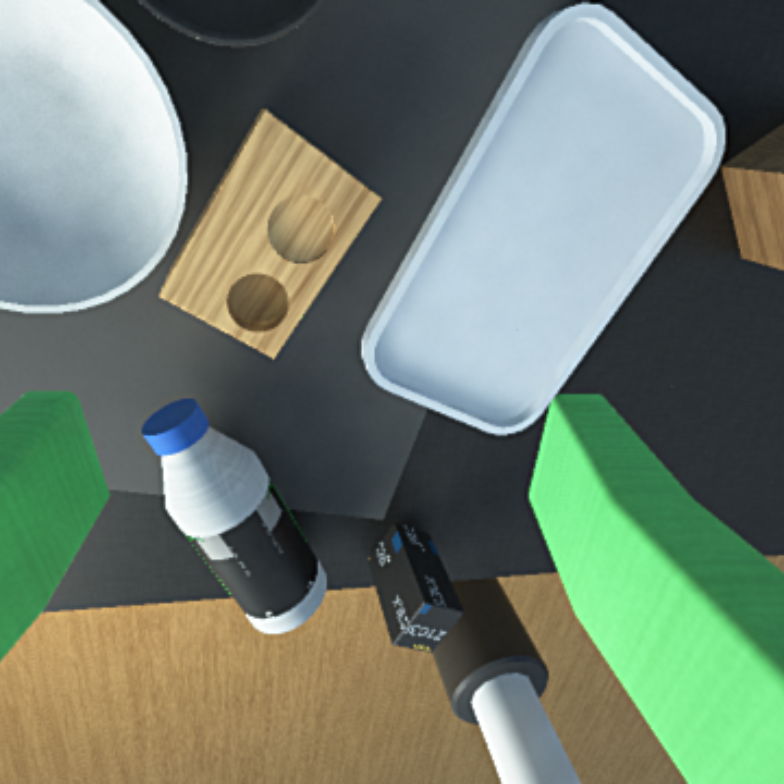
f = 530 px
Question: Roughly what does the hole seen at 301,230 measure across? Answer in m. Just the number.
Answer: 0.028

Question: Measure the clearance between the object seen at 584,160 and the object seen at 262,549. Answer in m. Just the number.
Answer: 0.077

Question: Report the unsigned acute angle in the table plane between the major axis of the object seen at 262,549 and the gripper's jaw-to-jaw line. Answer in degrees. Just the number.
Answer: 69

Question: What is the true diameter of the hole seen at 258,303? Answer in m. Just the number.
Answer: 0.027

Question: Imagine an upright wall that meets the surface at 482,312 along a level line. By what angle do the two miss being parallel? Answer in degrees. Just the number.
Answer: 90

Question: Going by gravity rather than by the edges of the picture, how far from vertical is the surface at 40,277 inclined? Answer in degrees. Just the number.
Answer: 39

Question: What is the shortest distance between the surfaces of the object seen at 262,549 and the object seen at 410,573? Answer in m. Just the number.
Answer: 0.038

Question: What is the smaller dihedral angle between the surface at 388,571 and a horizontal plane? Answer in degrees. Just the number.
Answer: 90

